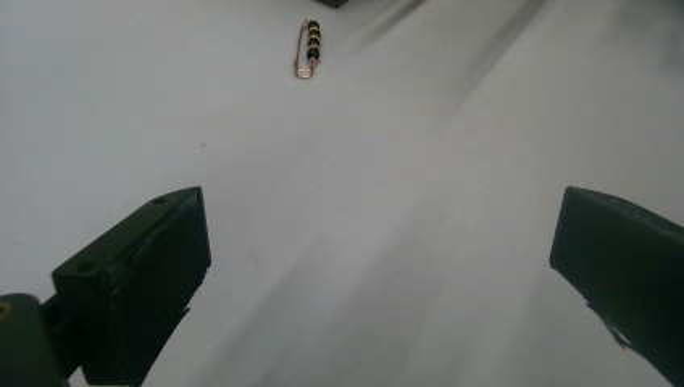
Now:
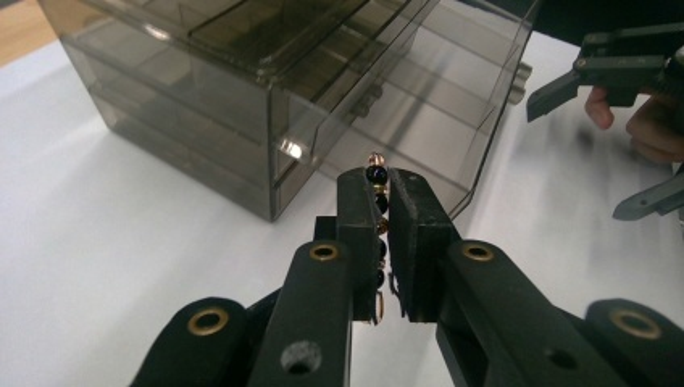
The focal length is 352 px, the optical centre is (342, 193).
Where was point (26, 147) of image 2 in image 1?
out of view
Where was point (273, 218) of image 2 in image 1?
[338, 4]
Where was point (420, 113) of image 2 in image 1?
out of view
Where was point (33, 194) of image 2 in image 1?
out of view
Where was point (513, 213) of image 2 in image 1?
[580, 25]
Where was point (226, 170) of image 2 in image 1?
out of view
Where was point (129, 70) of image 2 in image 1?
out of view
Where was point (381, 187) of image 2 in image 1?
moved
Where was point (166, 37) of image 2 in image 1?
out of view
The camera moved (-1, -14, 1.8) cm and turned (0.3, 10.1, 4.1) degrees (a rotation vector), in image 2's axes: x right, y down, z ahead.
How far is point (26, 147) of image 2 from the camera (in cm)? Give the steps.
Same point in image 1: out of view, so can't triangulate
Estimated depth ~ 21.9 cm
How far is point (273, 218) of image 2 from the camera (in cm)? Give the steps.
Same point in image 1: (338, 4)
Lens distortion: small
Without the rotation = (338, 4) rotated by (-0.3, -10.1, -4.1) degrees = (261, 5)
Shift in y = 5 - 218 = -213 px
Pixels from centre = 5 - 193 = -188 px
Depth = (focal length * move down - pixels from centre * move ahead) / shift = (352 * (-14) - (-188) * 1.8) / (-213) = (-4928 - (-338.4)) / (-213) = -4589.6 / (-213) = 21.5 cm
